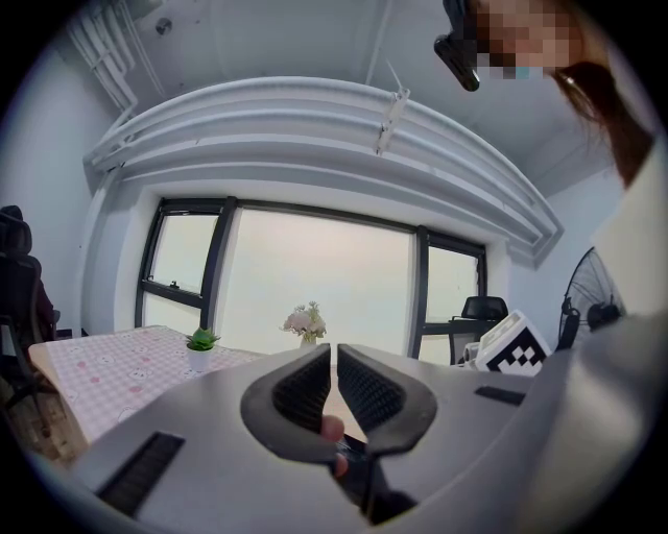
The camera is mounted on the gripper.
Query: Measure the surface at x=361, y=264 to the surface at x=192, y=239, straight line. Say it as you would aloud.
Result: one hundred fifty-four centimetres
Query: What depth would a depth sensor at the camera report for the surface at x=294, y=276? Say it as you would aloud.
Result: one hundred twenty-one centimetres
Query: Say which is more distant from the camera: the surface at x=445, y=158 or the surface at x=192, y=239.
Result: the surface at x=192, y=239
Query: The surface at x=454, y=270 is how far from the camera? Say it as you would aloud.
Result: one hundred thirty-four centimetres
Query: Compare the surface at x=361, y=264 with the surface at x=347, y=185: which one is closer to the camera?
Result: the surface at x=347, y=185
